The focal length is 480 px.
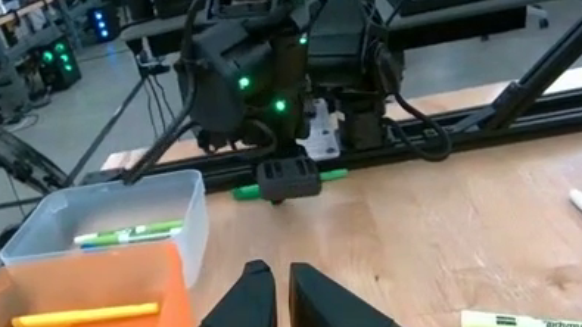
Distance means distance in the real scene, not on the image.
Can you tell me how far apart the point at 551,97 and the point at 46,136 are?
367.2 centimetres

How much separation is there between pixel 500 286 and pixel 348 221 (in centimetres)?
15.2

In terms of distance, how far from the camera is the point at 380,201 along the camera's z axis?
51.1 cm

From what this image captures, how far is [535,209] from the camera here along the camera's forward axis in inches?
17.98

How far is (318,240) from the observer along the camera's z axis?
46.5 centimetres

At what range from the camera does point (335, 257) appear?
1.447 ft

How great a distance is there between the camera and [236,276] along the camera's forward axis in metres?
0.44

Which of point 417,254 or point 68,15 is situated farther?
point 68,15

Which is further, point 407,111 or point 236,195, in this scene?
point 407,111

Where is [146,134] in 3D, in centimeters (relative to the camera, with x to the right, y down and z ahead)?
(-97.7, -19.4, 314.3)

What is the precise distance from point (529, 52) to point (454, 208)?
3.05m

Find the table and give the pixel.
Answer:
(280, 293)

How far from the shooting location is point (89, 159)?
2975mm

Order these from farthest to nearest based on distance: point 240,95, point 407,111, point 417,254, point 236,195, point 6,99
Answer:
point 6,99 → point 407,111 → point 236,195 → point 417,254 → point 240,95

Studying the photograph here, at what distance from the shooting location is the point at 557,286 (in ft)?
1.22

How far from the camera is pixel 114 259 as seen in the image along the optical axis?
0.39 meters

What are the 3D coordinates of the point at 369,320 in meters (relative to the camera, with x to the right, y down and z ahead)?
(0.012, 0.025, 0.076)

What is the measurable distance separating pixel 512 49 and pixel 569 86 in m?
2.86
